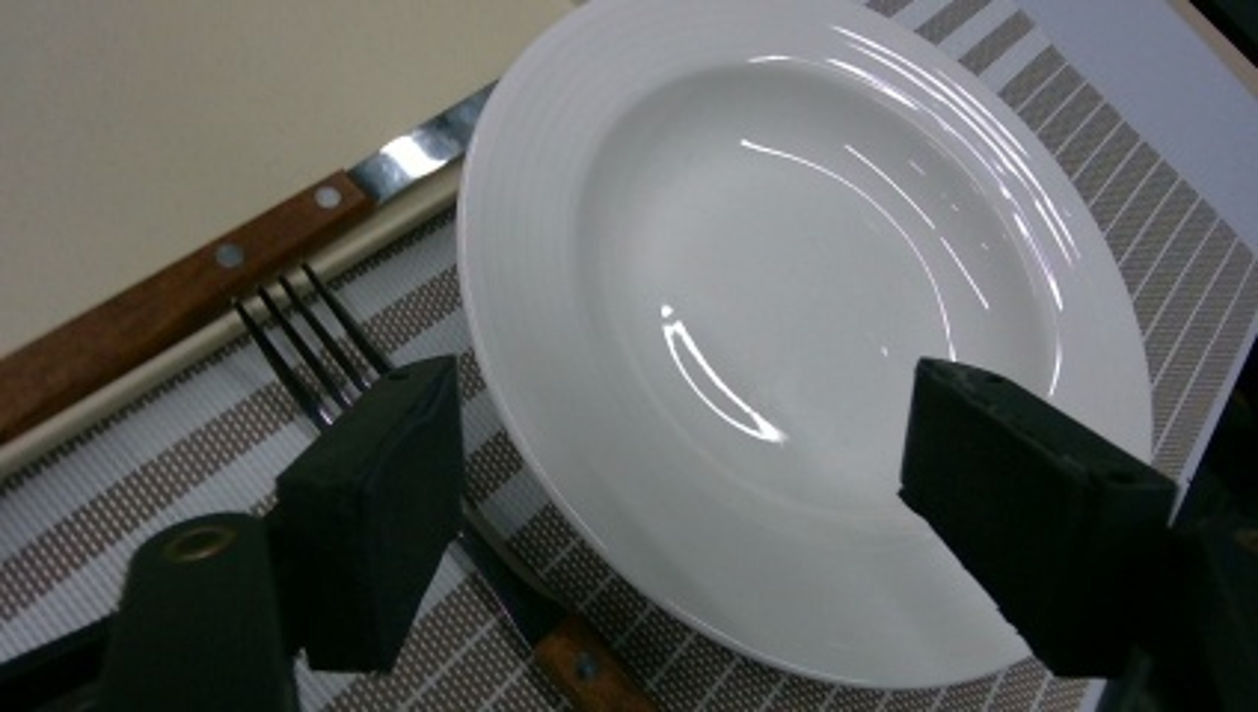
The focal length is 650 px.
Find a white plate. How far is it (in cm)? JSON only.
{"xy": [769, 215], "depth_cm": 21.1}
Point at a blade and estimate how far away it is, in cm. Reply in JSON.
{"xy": [407, 158], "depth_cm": 18.0}
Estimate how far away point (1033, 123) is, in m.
0.283
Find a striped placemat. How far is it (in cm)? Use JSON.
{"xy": [182, 458], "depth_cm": 14.5}
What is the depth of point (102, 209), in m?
0.157
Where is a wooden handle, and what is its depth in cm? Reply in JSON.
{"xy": [137, 324], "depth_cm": 14.0}
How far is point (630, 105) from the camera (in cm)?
18.4
